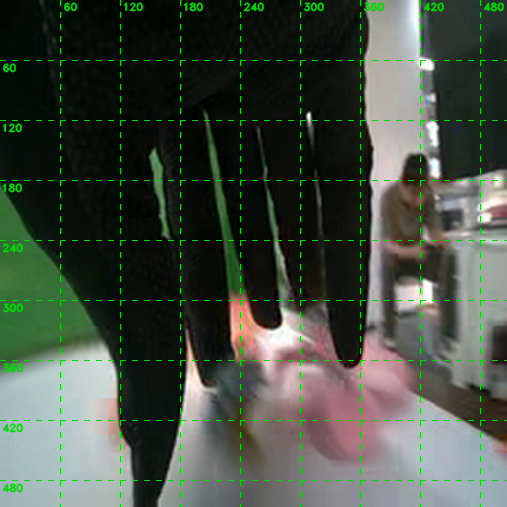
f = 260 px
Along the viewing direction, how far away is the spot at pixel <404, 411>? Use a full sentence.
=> Seen from the camera, the spot at pixel <404, 411> lies at a depth of 0.140 m.
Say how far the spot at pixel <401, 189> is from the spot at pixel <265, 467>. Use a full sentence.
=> In the real scene, the spot at pixel <401, 189> and the spot at pixel <265, 467> are separated by 2.311 m, point to point.
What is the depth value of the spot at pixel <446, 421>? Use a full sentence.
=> Measured from the camera, the spot at pixel <446, 421> is 0.132 m away.
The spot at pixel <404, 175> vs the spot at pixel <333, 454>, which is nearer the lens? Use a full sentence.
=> The spot at pixel <404, 175> and the spot at pixel <333, 454> differ in depth, and the closer of them is the spot at pixel <333, 454>.
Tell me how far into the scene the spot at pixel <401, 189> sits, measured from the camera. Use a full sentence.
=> The range from the camera to the spot at pixel <401, 189> is 2.053 m.
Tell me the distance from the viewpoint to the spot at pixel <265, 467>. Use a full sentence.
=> Measured from the camera, the spot at pixel <265, 467> is 0.117 m away.
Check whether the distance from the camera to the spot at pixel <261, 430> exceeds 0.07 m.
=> Yes.
